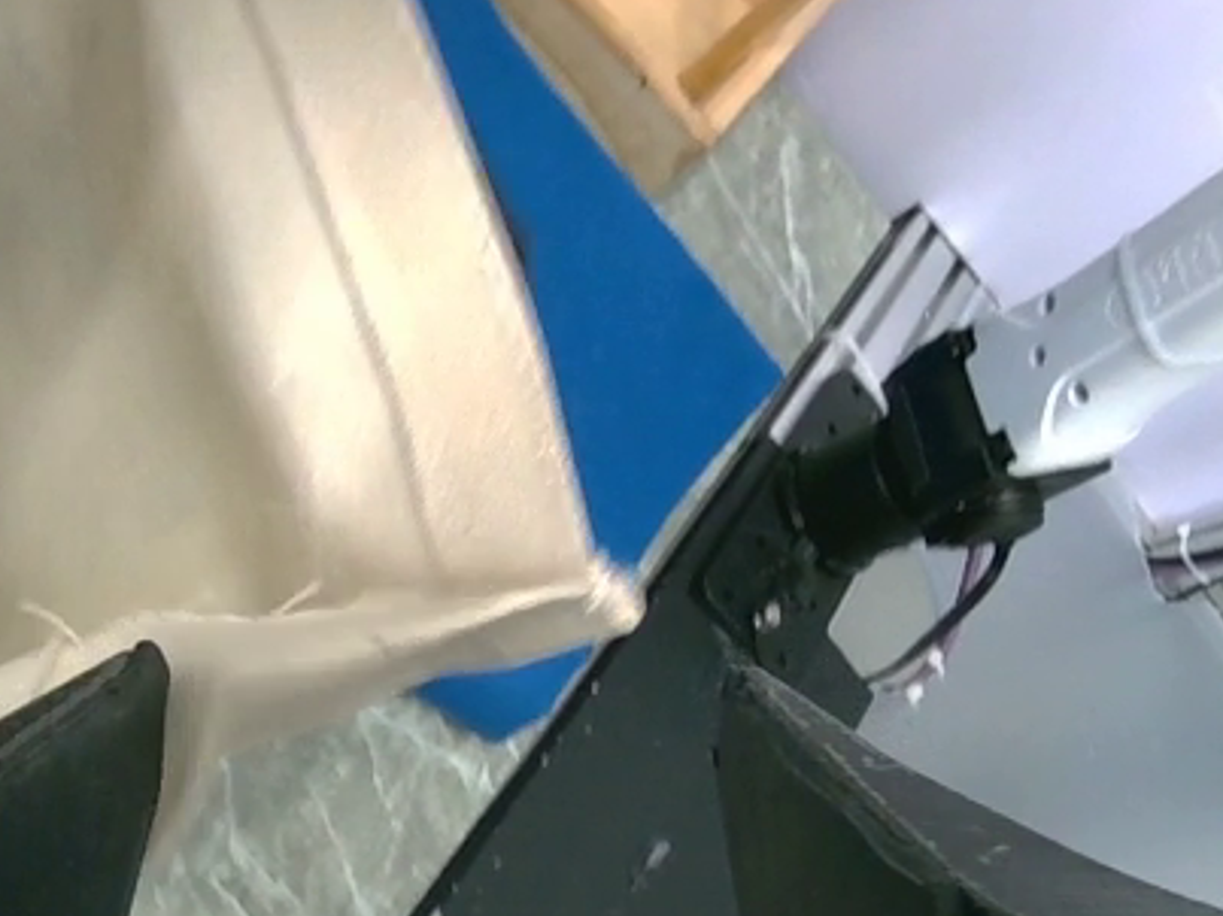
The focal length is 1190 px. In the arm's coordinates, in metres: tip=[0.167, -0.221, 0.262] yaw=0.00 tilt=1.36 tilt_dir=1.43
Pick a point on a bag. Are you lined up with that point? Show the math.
Bag: at (135, 332)
Going straight down, the gripper lands at: (357, 724)
Gap right in the picture ≈ -0.020 m
Gap up in the picture ≈ 0.102 m
Picture right, in the arm's axes = (cos(yaw), sin(yaw)) = (cos(0.00), sin(0.00)) = (1.000, 0.000)
Picture up, in the arm's axes = (-sin(yaw), cos(yaw)) = (0.000, 1.000)
Move = gap right · picture right + gap up · picture up = -0.020 · (1.000, 0.000) + 0.102 · (0.000, 1.000) = (-0.020, 0.102) m
Target = tip + move = (0.167, -0.221) + (-0.020, 0.102) = (0.147, -0.119) m
Length of the move = √((-0.020)² + 0.102²) = 0.104 m
Lined up (within 0.02 m)? 0.104 ≥ 0.02, so no
